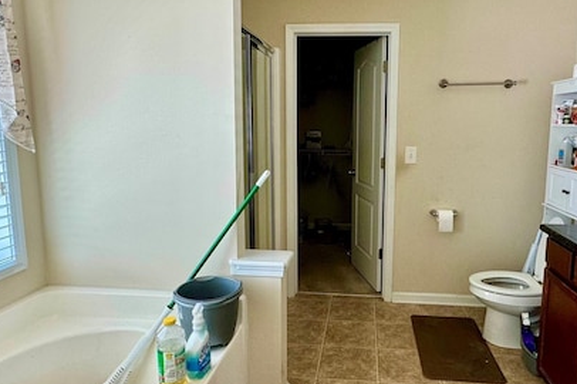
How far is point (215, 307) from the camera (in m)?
1.594
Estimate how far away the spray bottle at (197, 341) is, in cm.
143.2
